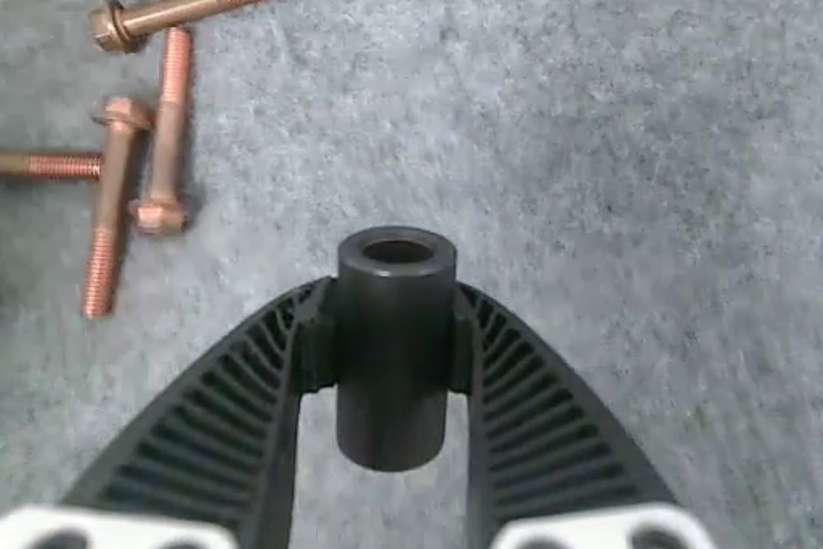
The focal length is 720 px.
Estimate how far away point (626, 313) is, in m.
0.228
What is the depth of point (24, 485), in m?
0.239
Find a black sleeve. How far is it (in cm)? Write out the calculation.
Pixel: (393, 350)
Opposite edges: (336, 348), (453, 350)
Size in the image = sqrt((453 - 336)**2 + (350 - 348)**2) = 117 px
Physical size ~ 1.9 cm
Depth = focal length * physical size / size in the image = 720 * 1.9 / 117 = 11.7 cm
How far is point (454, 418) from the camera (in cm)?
22.7
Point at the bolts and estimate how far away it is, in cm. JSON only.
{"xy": [162, 126], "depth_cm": 25.1}
